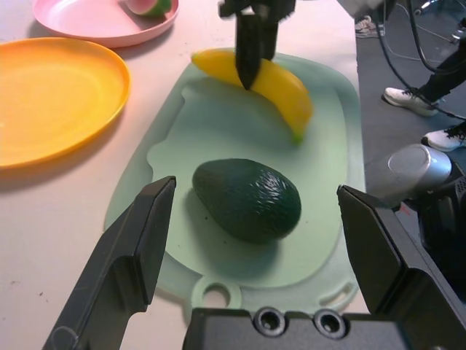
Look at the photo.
Prompt: How much jaw opening does the avocado at pixel (248, 199) require? If it isn't there, say missing.
Response: About 5.1 cm across.

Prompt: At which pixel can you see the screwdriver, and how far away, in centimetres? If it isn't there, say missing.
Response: missing

